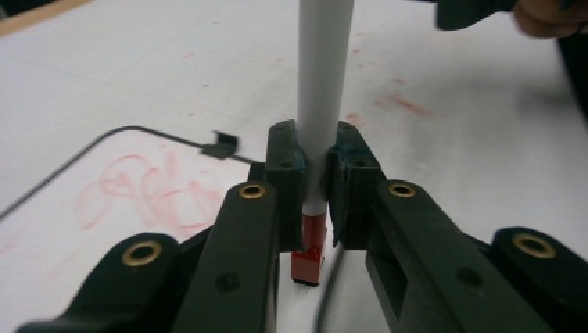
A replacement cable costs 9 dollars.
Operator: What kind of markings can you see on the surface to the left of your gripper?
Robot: There are faint, loopy red scribbles on the surface.
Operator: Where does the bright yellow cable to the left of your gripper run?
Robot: The cable is black, not yellow.
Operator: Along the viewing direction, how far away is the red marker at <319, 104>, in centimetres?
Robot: About 8.1 centimeters
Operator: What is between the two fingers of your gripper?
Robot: A white, marker-like stick with a red end is between the fingers.
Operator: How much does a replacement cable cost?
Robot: 9 dollars
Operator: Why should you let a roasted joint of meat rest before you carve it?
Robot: Resting helps the meat hold on to its juices when it is cut.
